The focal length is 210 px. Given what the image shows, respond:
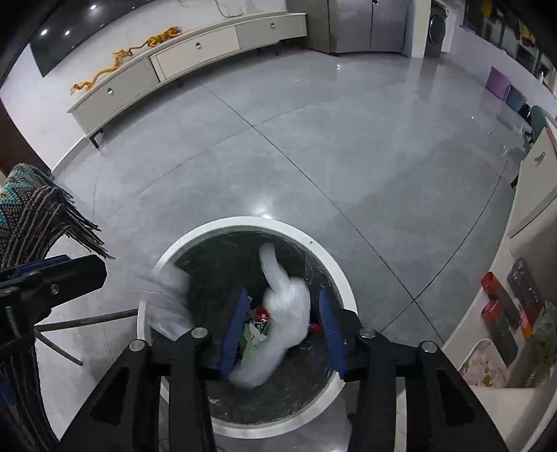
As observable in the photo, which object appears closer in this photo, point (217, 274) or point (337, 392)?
point (337, 392)

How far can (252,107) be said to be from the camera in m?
0.84

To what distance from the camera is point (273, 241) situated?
255 mm

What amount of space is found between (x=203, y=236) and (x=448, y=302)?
1.838ft

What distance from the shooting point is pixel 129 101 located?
3.047ft

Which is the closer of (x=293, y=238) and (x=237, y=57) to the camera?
(x=293, y=238)

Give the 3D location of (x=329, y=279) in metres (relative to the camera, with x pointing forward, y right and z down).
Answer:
(0.215, 0.047, 0.043)

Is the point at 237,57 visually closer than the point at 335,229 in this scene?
No

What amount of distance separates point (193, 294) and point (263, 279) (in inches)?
4.41

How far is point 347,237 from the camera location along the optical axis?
1.680ft

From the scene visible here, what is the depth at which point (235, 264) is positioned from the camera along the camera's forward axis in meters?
0.30

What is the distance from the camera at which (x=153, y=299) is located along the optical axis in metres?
0.22

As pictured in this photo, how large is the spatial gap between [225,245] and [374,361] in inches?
9.15

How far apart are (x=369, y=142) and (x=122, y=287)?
94.9cm

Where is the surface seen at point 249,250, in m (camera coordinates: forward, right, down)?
(0.281, -0.044, 0.017)

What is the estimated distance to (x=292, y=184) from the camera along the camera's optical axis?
1.972 ft

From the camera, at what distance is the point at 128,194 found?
68.3 cm
